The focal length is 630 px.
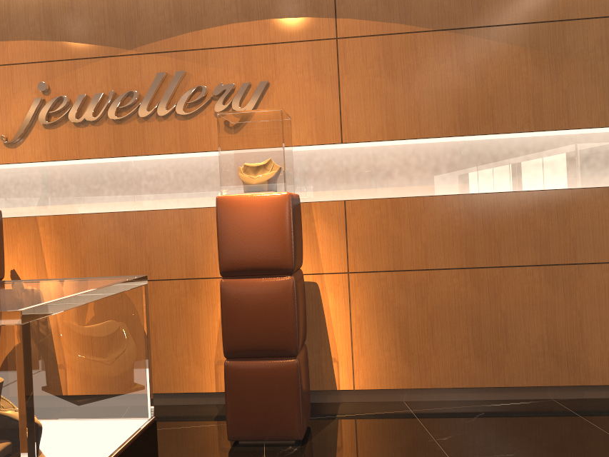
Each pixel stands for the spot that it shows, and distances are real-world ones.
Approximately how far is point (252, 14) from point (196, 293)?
2054mm

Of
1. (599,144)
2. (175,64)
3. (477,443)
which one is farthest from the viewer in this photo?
(175,64)

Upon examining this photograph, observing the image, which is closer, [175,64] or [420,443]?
[420,443]

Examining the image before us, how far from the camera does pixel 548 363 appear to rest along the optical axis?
14.3 ft

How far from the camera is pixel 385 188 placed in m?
4.46

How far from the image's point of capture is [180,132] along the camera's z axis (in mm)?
4602

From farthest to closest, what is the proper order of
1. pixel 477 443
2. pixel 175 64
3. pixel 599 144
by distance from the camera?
pixel 175 64 > pixel 599 144 > pixel 477 443

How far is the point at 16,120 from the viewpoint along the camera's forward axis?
4.74m

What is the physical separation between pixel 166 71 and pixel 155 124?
0.39 meters

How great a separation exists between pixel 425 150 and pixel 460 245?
0.71m

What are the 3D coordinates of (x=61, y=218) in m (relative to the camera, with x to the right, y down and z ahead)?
(-1.81, -0.08, 4.72)

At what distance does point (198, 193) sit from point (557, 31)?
2744 mm

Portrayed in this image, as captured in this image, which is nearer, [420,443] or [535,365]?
[420,443]

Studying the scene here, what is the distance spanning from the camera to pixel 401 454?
3560mm

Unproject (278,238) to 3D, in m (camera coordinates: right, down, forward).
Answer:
(-0.16, 0.06, 3.72)

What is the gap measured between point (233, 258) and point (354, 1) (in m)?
2.06

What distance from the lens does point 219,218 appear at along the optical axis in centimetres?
376

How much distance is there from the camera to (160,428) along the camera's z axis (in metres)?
4.21

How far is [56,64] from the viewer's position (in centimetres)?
469

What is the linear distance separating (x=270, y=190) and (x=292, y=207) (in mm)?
169

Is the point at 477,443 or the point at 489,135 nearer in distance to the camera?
the point at 477,443

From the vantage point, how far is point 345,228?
14.7 feet

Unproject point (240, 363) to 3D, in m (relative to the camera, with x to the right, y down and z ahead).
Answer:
(-0.38, 0.80, 3.78)
